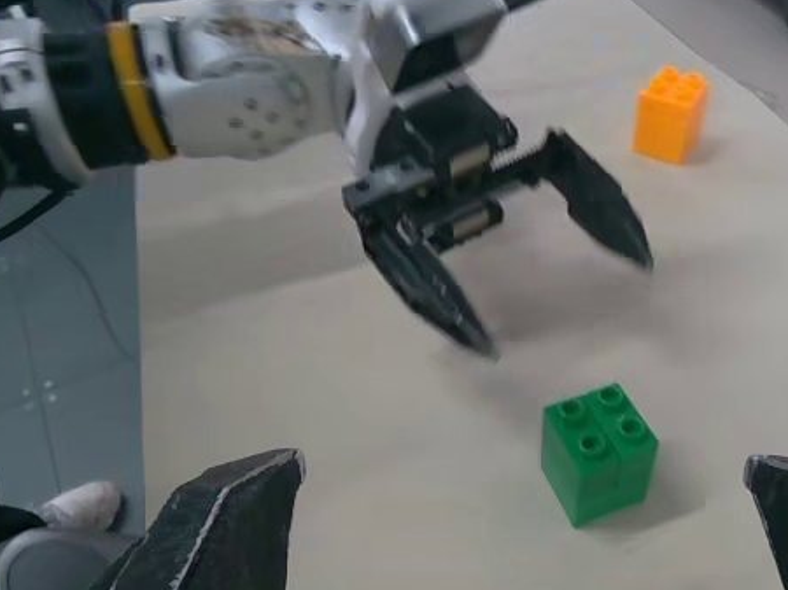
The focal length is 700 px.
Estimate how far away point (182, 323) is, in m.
0.342
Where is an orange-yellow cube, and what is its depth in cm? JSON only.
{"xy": [675, 100], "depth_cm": 37.6}
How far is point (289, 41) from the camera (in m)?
0.300
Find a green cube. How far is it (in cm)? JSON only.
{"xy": [599, 445], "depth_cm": 23.8}
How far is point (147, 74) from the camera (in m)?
0.294
